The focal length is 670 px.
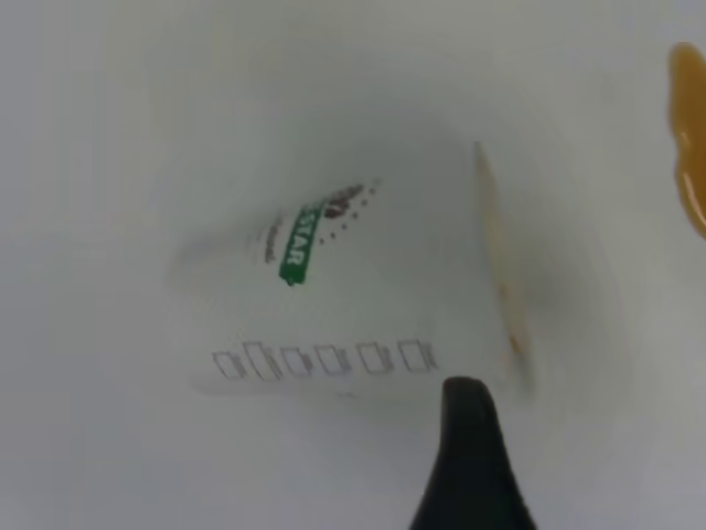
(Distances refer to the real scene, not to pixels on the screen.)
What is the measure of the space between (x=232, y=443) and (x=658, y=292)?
0.585 ft

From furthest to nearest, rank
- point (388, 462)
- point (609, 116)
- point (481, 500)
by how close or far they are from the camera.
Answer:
point (388, 462)
point (609, 116)
point (481, 500)

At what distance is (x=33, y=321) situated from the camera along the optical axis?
11.75 inches

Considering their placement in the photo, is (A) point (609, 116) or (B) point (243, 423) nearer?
(A) point (609, 116)

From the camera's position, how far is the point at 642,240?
0.788ft

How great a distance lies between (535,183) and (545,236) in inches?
0.77

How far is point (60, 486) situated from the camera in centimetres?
30.5

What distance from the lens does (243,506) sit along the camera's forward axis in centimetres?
28.8

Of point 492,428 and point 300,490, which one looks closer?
point 492,428

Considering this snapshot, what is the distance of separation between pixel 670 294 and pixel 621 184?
0.042 m

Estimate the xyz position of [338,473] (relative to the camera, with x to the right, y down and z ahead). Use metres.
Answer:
(-0.009, 0.082, 0.278)

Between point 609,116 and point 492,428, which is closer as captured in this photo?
point 492,428

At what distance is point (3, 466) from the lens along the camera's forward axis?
309mm

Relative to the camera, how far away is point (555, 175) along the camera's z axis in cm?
24.4

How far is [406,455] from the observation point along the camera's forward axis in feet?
0.887

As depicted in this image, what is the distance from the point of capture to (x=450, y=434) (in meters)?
0.104

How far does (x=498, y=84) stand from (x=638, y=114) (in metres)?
0.049

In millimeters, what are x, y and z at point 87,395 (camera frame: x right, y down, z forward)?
(-119, 54, 298)

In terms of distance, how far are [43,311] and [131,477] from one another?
0.269ft

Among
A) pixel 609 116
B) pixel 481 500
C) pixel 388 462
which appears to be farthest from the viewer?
pixel 388 462

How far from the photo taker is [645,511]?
25.0 cm

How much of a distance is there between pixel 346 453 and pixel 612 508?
0.103 meters

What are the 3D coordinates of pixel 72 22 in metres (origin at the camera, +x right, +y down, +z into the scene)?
(-0.119, -0.103, 0.281)
